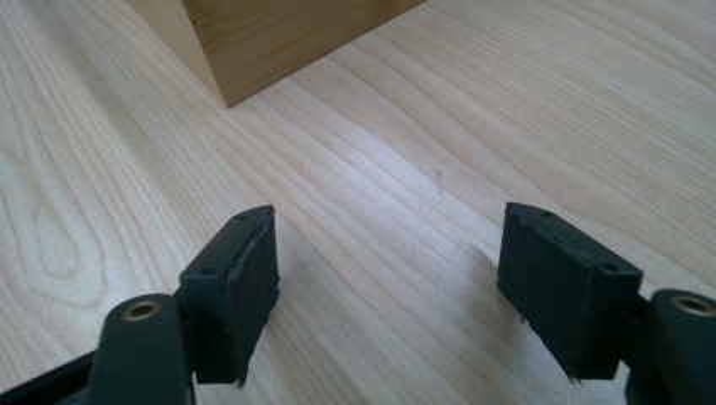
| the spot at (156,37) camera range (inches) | 6.4 |
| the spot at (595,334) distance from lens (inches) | 2.5 |
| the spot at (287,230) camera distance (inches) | 4.5 |
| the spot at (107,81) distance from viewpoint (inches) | 5.8 |
